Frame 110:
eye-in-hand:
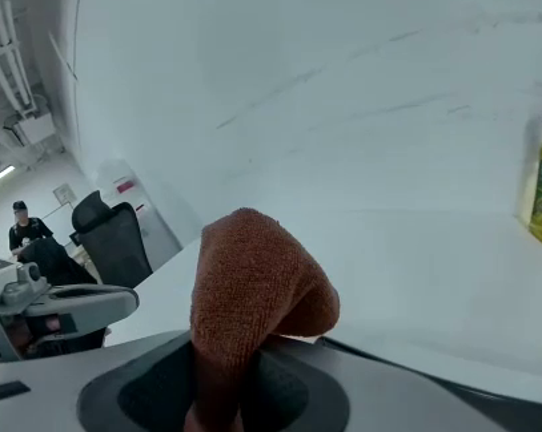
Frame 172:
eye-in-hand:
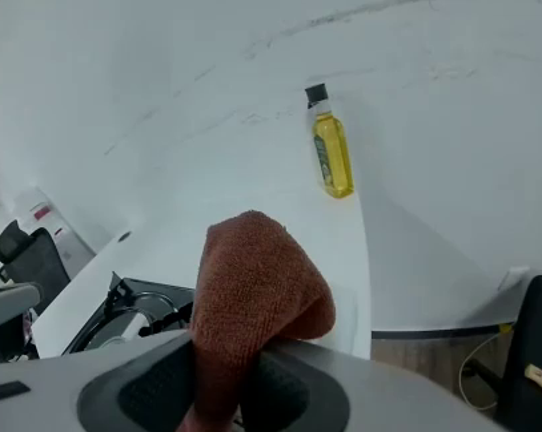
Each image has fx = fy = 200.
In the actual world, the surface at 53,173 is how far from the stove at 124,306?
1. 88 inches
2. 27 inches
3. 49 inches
3
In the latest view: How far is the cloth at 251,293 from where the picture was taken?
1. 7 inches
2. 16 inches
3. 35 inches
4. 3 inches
4
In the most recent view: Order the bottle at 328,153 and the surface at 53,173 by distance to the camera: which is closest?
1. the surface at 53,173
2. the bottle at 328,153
2
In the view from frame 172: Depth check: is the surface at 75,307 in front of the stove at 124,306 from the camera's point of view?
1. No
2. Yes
1
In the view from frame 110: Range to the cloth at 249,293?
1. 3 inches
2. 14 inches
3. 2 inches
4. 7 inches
1
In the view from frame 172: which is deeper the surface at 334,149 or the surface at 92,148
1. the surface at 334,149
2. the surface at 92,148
2
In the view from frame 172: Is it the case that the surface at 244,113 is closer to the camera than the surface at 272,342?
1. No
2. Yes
1
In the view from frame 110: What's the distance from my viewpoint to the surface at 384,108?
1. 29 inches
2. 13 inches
2
